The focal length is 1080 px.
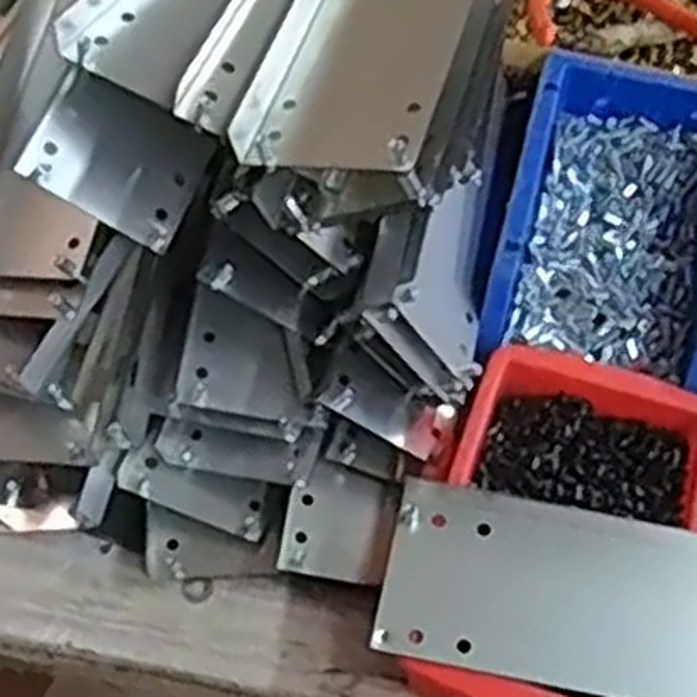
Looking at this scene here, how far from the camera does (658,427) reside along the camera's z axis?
1.442 ft

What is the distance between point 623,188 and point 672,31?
0.143 m

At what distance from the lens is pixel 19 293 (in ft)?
1.411

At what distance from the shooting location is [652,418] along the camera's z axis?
1.447 feet

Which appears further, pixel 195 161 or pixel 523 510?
pixel 195 161

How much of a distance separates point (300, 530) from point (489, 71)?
0.197 metres

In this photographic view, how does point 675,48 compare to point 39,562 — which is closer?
point 39,562

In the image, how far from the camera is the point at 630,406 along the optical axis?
1.454 ft

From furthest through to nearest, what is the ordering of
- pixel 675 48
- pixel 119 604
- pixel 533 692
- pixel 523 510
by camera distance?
pixel 675 48, pixel 119 604, pixel 523 510, pixel 533 692

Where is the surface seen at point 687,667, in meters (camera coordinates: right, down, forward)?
(0.118, 0.111, 0.363)

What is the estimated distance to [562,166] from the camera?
0.513 metres

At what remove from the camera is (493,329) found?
44.9cm

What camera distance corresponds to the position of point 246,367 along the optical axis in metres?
0.449

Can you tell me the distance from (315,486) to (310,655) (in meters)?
0.072

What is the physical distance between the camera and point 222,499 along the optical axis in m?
0.452

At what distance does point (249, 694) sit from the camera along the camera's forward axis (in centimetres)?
41.7

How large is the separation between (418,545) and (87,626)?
0.456ft

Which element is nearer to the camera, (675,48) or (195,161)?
(195,161)

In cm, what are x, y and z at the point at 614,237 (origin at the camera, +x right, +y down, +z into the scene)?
(12.3, -5.1, 49.6)

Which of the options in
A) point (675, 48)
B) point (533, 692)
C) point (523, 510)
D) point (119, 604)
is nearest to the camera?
point (533, 692)

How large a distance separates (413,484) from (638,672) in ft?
0.350

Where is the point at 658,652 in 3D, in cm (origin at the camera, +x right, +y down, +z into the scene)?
(10.9, 10.6, 36.6)

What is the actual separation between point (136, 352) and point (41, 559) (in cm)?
9.6
